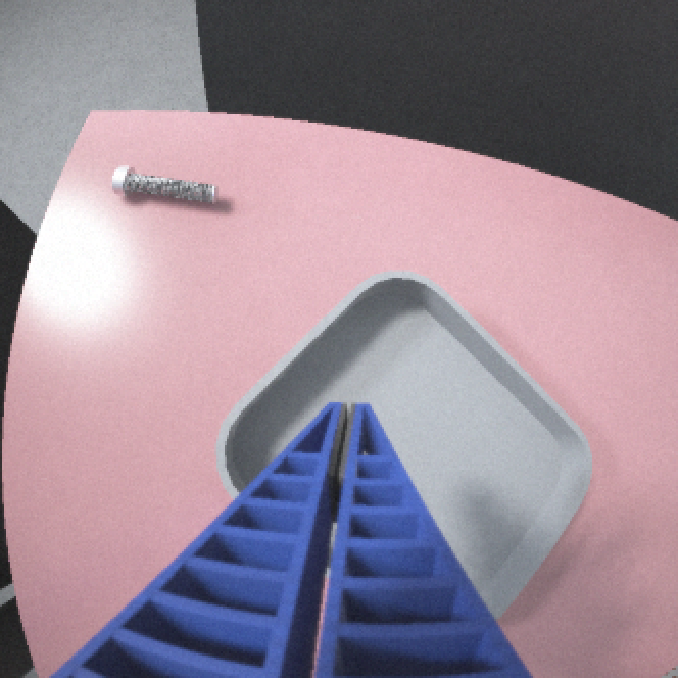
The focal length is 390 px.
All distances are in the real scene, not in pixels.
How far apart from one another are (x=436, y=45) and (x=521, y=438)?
1.658 ft

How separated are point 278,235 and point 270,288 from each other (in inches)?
1.35

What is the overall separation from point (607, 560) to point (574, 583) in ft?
0.116

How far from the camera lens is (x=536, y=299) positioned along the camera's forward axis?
9.75 inches

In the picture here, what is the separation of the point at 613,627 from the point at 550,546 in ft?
0.525

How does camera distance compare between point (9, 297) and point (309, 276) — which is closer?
point (309, 276)

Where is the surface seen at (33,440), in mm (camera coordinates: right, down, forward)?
(-189, 66, 183)

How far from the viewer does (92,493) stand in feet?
0.606

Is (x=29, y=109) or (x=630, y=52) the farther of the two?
(x=29, y=109)

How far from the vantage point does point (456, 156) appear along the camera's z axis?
262mm

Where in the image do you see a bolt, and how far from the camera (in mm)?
[162, 186], 211 mm

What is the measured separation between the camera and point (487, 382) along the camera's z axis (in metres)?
0.227

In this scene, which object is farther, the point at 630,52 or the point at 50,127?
the point at 50,127

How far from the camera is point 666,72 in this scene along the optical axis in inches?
13.03

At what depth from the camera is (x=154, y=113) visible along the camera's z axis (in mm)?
234

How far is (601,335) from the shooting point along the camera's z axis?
0.251 m

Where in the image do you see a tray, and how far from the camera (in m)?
(436, 419), 0.218 m

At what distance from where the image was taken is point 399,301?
229mm

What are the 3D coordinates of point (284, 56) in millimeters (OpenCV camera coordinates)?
(-93, -405, 455)
